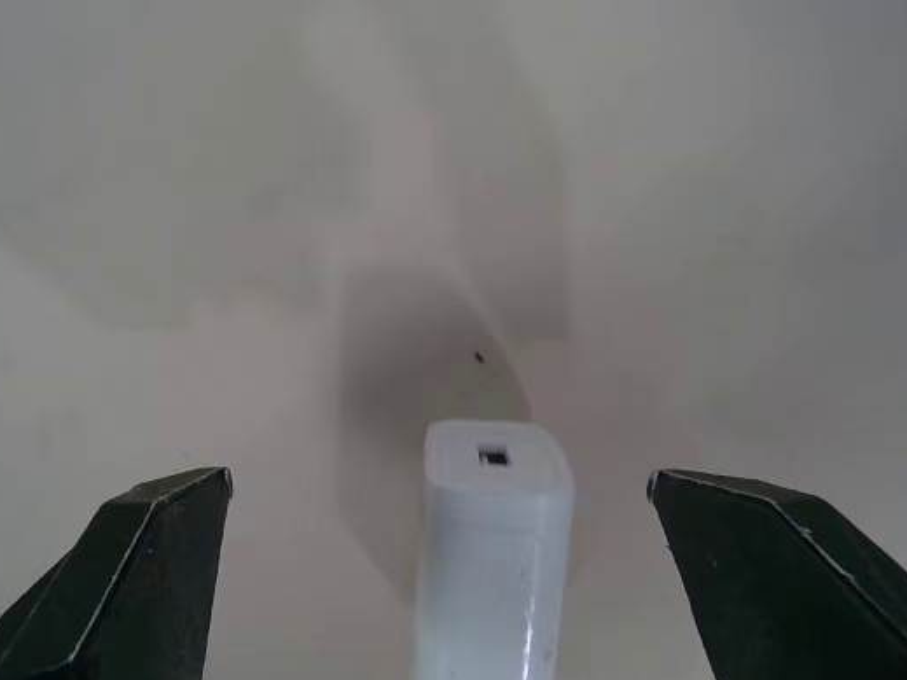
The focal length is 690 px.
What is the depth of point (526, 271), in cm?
13.5
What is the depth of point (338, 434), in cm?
14.4
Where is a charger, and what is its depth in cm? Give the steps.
Pixel: (491, 586)
Edge pixels: (416, 586), (561, 594)
Apparent size = √((561 - 416)² + (594 - 586)²) = 145 px
Real size ≈ 2.3 cm
Distance from the camera = focal length · real size / apparent size = 690 · 2.3 / 145 = 10.9 cm
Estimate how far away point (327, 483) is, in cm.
14.7
